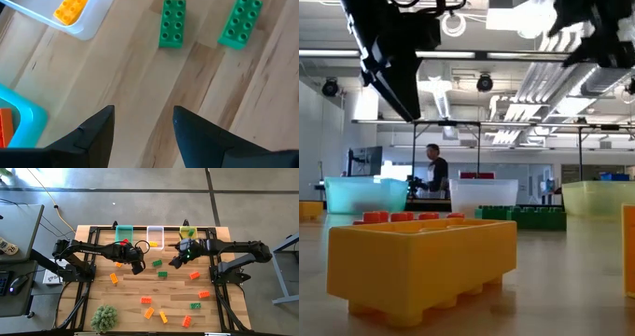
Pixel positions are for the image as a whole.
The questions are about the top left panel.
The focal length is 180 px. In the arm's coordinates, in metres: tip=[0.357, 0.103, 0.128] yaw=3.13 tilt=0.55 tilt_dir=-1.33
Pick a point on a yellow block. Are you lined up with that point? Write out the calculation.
Yellow block: pixel (73, 3)
Spot straight below the gripper: (153, 115)
Error right in the image: about -0.114 m
Error up in the image: about 0.164 m
Image right, in the arm's axes = (cos(yaw), sin(yaw)) = (cos(3.13), sin(3.13)) = (-1.000, 0.012)
Image up, in the arm's axes = (-sin(yaw), cos(yaw)) = (-0.012, -1.000)
Move = error right * image right + error up * image up = -0.114 * (-1.000, 0.012) + 0.164 * (-0.012, -1.000) = (0.112, -0.165) m
Target = tip + move = (0.357, 0.103) + (0.112, -0.165) = (0.469, -0.062) m
Length of the move = sqrt(0.112^2 + (-0.165)^2) = 0.199 m
Lined up (within 0.02 m)? 0.199 >= 0.02, so no
